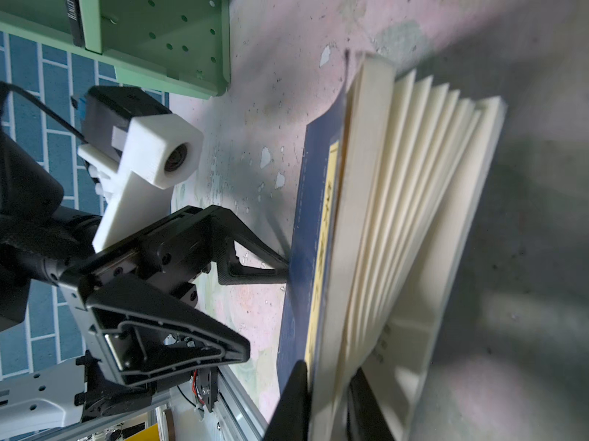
measured depth of the point at (57, 257) = 16.5 cm
point-to-point distance the point at (223, 17)–the point at (91, 160) = 25.6 cm
camera depth of the point at (168, 361) = 14.2 cm
